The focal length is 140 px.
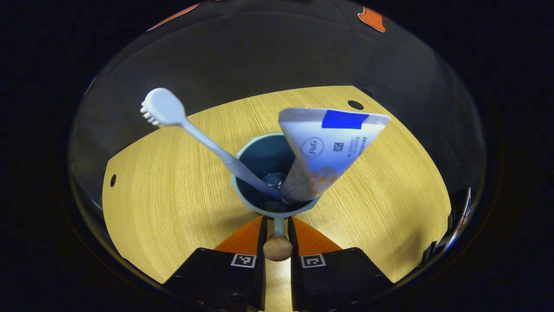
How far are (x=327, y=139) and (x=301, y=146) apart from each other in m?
0.01

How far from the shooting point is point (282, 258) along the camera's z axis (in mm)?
78

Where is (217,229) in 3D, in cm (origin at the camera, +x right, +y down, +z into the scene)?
(-12.0, 16.3, 23.2)

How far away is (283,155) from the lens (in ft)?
0.64

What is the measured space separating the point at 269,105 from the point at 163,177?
40.7 cm

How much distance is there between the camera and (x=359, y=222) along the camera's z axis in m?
0.23

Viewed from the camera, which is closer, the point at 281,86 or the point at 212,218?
the point at 212,218

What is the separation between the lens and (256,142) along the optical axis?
16.4 cm

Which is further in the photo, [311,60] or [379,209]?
[311,60]

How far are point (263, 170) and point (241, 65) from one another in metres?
0.30

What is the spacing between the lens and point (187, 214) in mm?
240

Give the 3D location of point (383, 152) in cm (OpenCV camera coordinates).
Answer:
(32.6, -2.2, 33.3)

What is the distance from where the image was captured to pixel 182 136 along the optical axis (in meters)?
0.36

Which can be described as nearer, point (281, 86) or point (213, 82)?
point (213, 82)

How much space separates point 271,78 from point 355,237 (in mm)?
502

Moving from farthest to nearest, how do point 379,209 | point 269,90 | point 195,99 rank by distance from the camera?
point 269,90 > point 195,99 > point 379,209

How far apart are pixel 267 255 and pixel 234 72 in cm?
40.6

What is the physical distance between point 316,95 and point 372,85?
1.182 feet

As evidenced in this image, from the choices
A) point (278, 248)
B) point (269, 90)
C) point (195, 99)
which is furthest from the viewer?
point (269, 90)

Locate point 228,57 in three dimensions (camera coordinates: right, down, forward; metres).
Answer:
(-0.117, -0.277, 0.235)

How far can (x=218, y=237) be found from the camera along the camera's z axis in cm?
22.1

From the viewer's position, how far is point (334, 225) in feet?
0.75

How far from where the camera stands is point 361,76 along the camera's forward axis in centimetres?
42.4
